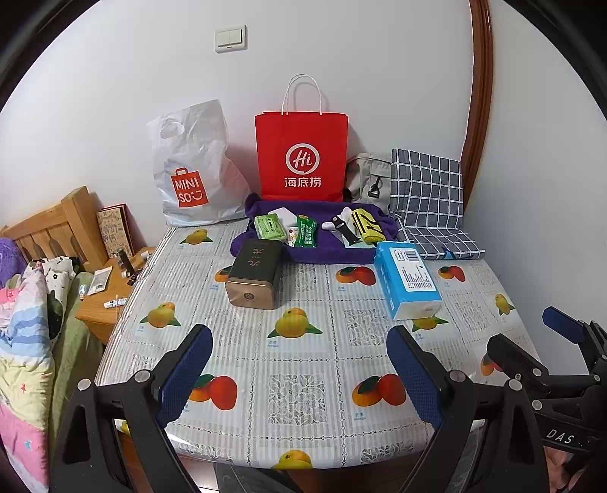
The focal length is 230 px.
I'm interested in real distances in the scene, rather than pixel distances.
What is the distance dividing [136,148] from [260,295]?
68.2cm

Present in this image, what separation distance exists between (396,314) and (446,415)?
1.128ft

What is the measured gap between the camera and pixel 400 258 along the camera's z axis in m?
0.422

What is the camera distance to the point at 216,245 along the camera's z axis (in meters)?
0.535

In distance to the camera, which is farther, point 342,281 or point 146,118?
point 146,118

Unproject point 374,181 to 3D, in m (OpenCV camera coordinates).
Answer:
(0.210, -0.230, 0.605)

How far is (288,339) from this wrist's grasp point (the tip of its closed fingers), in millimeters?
245

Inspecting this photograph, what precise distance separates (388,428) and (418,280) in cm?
25.6

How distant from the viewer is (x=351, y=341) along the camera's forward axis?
0.356 meters

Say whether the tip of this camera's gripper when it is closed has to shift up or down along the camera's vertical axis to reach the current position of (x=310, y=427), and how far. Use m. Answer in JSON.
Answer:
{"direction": "down", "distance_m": 0.183}

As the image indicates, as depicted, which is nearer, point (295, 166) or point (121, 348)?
point (121, 348)

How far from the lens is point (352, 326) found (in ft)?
1.241

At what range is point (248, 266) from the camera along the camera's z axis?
0.391 metres

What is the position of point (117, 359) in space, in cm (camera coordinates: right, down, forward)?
(-32.5, 17.0, 29.5)

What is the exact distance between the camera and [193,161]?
0.448 m

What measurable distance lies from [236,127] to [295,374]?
0.647 m

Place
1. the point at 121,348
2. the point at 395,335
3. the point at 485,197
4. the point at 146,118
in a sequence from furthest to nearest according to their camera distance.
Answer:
1. the point at 485,197
2. the point at 146,118
3. the point at 121,348
4. the point at 395,335

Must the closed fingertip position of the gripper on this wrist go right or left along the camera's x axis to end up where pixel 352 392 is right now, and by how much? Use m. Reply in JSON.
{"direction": "right", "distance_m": 0.076}

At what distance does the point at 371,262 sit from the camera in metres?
0.494

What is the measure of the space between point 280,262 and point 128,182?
69.3 cm

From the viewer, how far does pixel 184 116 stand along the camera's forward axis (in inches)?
14.61

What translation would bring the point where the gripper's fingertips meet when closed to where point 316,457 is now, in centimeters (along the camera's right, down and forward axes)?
(2.2, 21.4, 9.2)

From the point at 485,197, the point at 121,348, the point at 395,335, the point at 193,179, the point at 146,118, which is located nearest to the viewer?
the point at 395,335

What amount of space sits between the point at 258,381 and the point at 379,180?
22.56 inches

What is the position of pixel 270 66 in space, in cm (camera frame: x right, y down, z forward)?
(-8.1, -54.6, 46.9)

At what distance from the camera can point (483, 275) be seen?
473 millimetres

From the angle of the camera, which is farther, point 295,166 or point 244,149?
point 244,149
